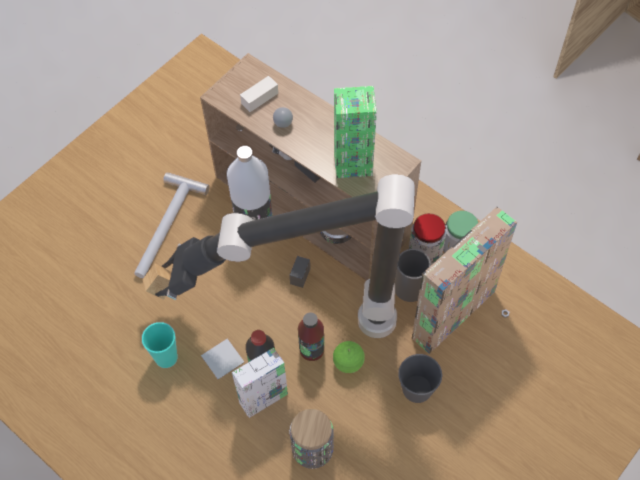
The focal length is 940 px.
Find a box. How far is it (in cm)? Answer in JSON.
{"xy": [462, 279], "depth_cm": 185.6}
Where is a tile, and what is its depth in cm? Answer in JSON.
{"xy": [222, 359], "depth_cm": 206.5}
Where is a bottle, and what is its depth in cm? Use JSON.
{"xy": [311, 337], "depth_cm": 196.3}
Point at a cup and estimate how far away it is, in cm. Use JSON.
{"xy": [161, 341], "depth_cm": 205.3}
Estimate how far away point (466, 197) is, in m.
3.131
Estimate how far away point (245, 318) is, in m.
2.116
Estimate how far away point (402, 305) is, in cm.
212.7
